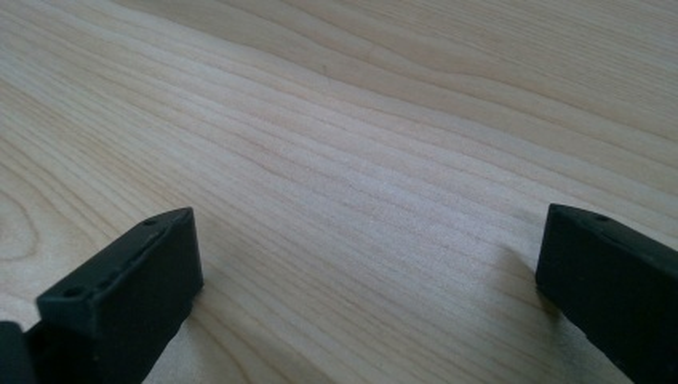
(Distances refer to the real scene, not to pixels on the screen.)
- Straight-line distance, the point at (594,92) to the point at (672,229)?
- Approx. 5.4cm
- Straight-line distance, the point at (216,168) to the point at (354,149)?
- Approx. 4.6cm
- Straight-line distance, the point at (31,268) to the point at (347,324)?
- Approx. 9.3cm
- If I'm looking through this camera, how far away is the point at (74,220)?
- Approx. 10.6cm
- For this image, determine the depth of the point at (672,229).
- Approx. 10.5cm
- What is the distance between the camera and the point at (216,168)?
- Approx. 11.4cm
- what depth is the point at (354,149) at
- Approx. 11.7cm
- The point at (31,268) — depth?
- Approx. 10.0cm
